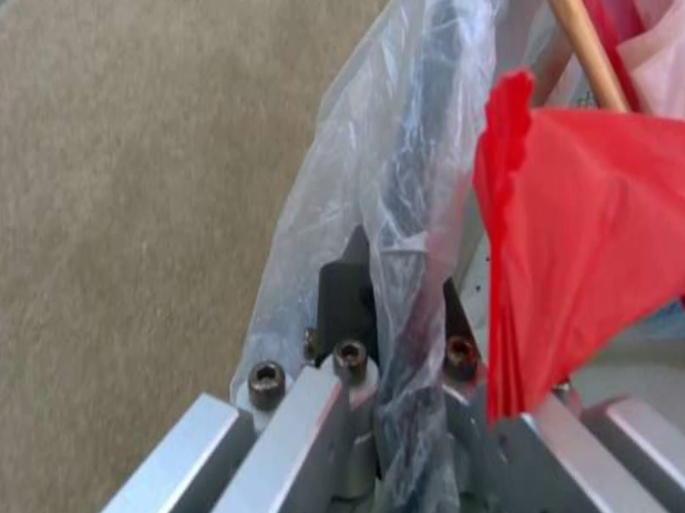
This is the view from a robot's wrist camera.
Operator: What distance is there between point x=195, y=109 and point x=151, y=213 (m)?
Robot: 0.100 m
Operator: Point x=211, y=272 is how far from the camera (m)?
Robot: 0.393 m
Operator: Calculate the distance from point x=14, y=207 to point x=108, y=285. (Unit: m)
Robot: 0.103 m
